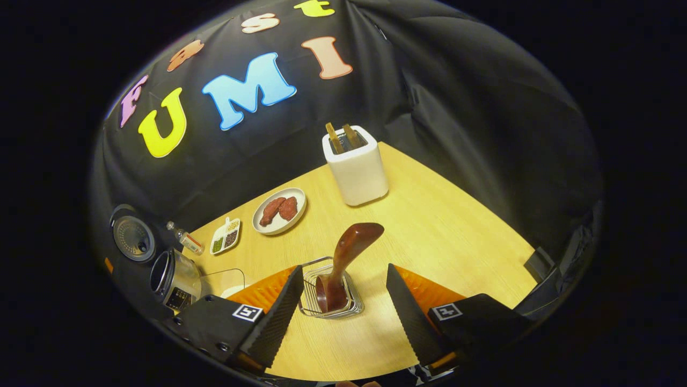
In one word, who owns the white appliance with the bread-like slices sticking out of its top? Unknown
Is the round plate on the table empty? No, there's food on it.
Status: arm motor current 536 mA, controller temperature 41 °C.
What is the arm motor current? It's 536 mA.
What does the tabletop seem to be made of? It seems to be made of light-coloured wood.
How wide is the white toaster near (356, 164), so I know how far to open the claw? Best guess: 11.0cm.
